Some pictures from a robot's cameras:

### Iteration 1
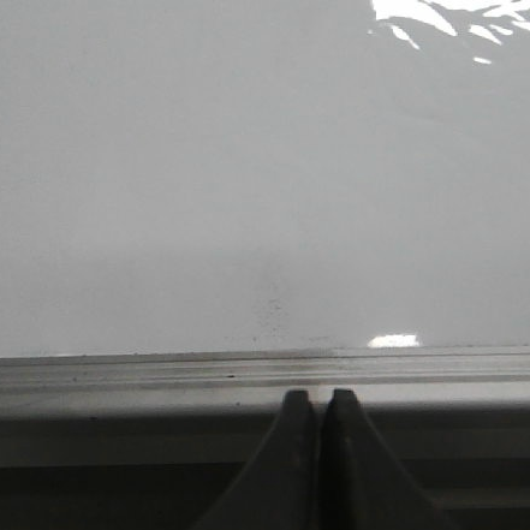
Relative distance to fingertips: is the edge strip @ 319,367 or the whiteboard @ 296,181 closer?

edge strip


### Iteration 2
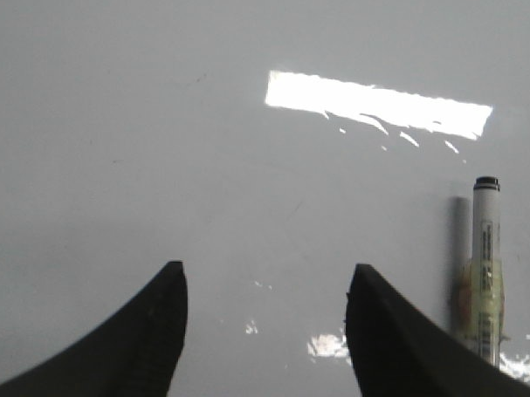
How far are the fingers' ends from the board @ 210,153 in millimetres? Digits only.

155

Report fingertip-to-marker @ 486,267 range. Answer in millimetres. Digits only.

189

